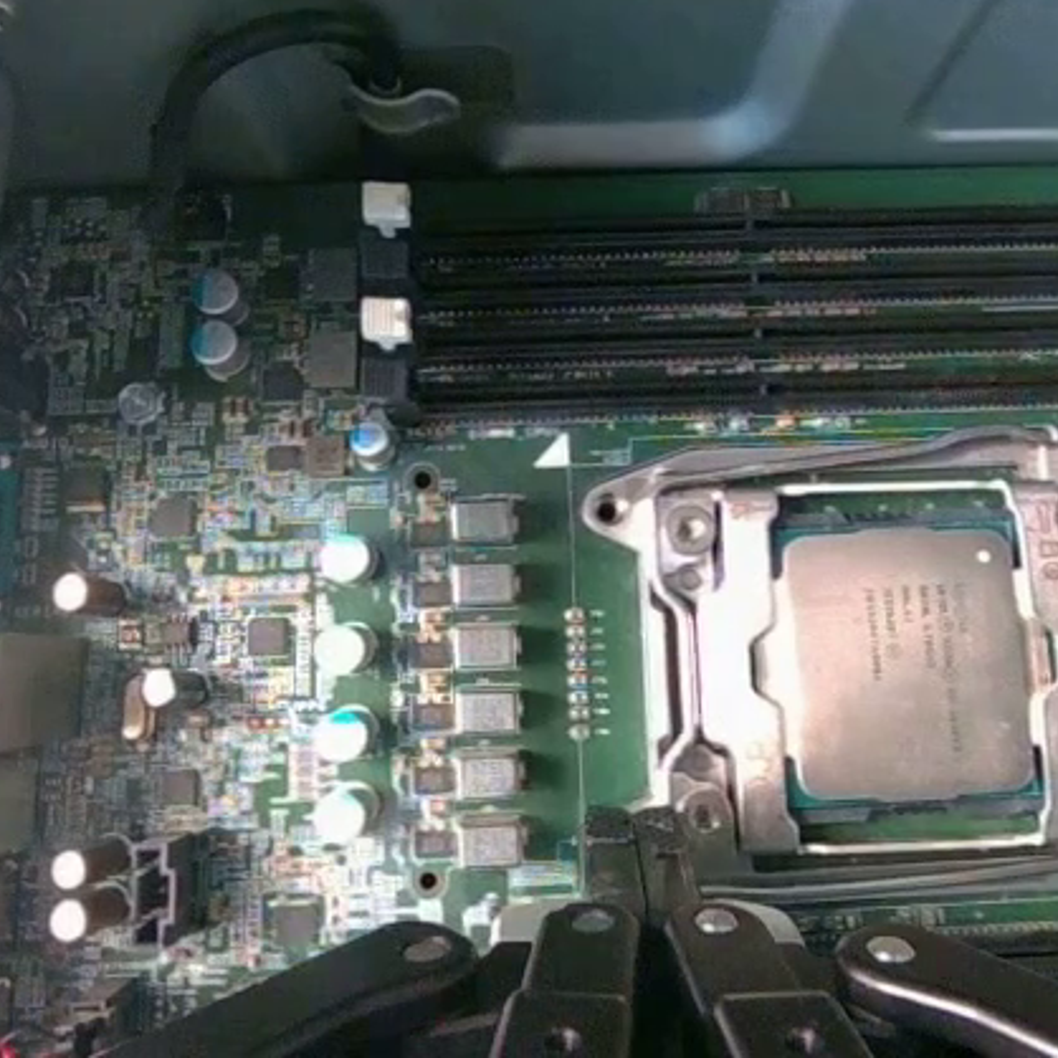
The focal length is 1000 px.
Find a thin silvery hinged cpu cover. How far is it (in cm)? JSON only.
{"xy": [712, 656], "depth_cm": 16.4}
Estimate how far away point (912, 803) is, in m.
0.161
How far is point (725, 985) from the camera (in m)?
0.092
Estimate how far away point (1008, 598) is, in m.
0.165
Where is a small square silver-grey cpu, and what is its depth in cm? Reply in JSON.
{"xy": [935, 659], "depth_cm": 16.3}
